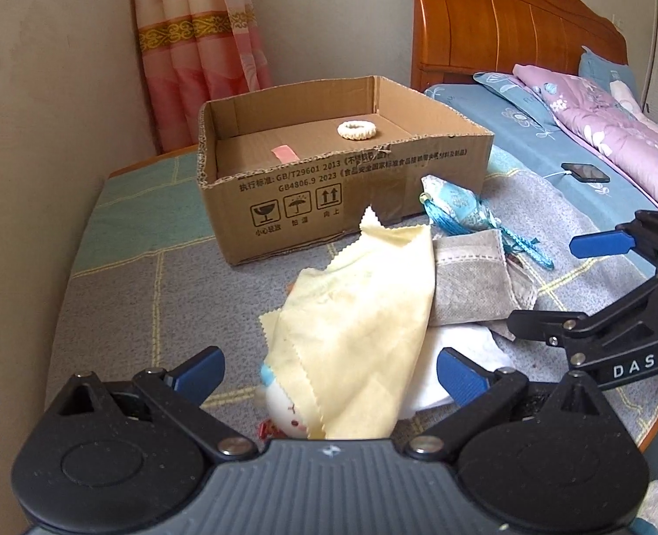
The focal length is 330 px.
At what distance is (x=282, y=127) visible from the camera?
42.0 centimetres

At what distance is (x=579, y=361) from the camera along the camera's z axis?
3.85 inches

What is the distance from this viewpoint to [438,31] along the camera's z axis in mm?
913

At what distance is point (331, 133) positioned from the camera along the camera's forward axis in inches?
15.54

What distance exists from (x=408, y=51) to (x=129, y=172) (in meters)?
1.228

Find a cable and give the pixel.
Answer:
[556,173]

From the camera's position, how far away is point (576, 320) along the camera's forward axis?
12.2 centimetres

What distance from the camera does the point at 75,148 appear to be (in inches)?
11.93

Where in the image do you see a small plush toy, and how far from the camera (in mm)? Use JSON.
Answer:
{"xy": [282, 408], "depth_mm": 136}

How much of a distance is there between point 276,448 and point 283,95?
1.412 feet

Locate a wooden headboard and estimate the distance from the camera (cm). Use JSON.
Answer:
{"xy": [510, 26], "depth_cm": 93.5}

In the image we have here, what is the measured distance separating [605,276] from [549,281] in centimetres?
7.2

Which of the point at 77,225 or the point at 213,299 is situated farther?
the point at 77,225

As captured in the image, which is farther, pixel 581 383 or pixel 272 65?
pixel 272 65

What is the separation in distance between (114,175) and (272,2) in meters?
0.916

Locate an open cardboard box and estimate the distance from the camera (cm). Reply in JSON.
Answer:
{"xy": [335, 184], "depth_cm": 23.0}

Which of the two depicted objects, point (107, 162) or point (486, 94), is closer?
point (107, 162)

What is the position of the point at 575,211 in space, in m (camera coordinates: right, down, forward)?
(0.276, -0.064, 0.285)

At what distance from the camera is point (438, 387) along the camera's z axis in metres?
0.154

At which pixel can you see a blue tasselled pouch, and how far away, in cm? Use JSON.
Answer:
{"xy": [453, 206], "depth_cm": 23.6}

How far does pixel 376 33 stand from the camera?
1.035 m

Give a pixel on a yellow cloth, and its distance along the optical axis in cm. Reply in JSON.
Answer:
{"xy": [357, 320], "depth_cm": 16.9}

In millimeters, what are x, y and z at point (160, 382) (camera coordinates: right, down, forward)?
(-51, 34, 84)
